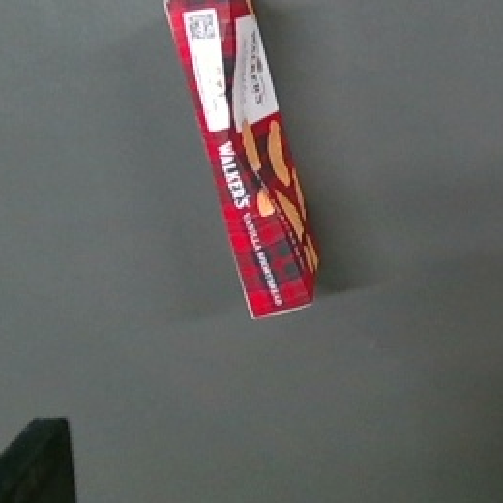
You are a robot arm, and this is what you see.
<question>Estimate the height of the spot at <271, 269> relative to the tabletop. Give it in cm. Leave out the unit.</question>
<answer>9.9</answer>
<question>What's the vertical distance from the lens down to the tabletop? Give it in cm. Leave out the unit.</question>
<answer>56.3</answer>
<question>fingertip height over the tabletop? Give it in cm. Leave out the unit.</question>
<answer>41.4</answer>
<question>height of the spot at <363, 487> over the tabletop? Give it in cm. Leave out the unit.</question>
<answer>0.0</answer>
